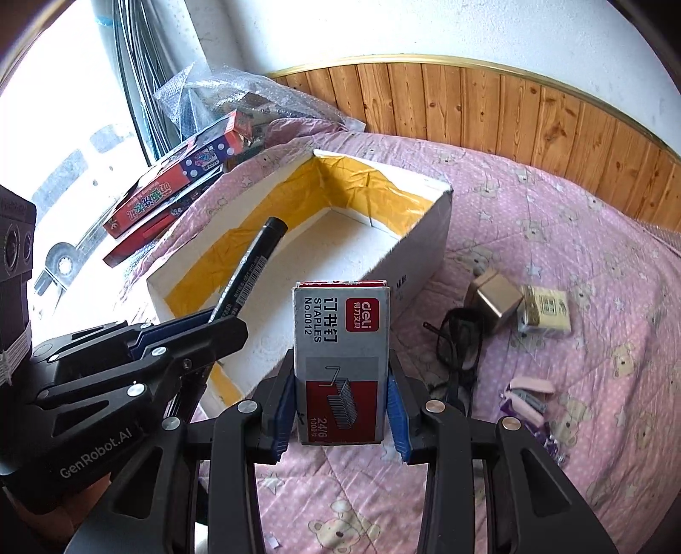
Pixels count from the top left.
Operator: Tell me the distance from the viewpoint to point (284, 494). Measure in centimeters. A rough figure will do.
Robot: Its depth is about 20cm.
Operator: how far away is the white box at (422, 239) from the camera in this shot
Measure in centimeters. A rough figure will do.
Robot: About 23cm from the camera.
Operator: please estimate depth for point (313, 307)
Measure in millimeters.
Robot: The camera is 100mm from point (313, 307).
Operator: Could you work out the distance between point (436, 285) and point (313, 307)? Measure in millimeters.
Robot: Estimated: 255mm.
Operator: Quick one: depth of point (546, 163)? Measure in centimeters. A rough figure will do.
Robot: 40cm.
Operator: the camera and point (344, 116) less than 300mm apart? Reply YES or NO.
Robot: NO
